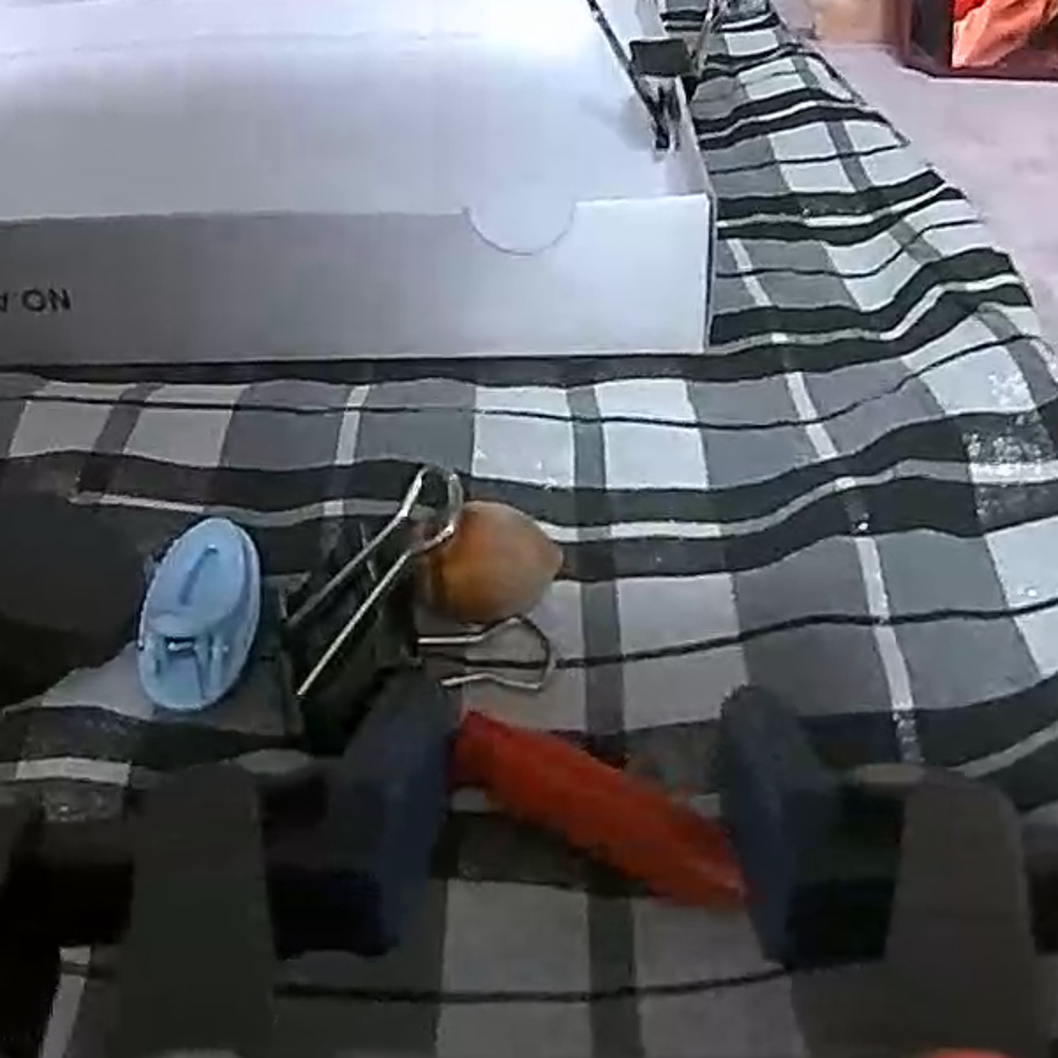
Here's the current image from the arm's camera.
For this image, determine the depth of the shallow white box @ (357,156). [centimetres] A rough figure will do. Leave out the unit.
35
For this image, determine the depth of the acorn @ (494,570). [centimetres] A rough figure will do. Leave out the unit.
19
For this image, determine the depth of the light blue clip @ (201,609). [centimetres] A rough figure will do. Leave out the unit.
19
For a 3 centimeters opening, is the acorn @ (494,570) narrow enough? (yes/no)
Yes
